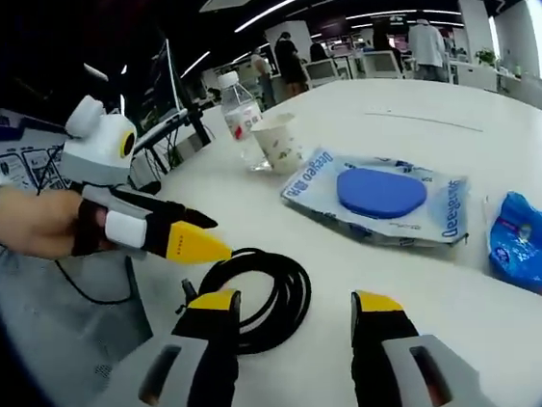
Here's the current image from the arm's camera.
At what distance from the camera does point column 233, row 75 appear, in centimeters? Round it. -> 27 cm
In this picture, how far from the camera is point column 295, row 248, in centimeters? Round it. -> 20 cm
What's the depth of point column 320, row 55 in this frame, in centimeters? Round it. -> 214 cm
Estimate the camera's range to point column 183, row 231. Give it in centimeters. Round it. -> 12 cm
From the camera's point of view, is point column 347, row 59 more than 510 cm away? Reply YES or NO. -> NO
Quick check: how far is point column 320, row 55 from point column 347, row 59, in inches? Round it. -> 39 in
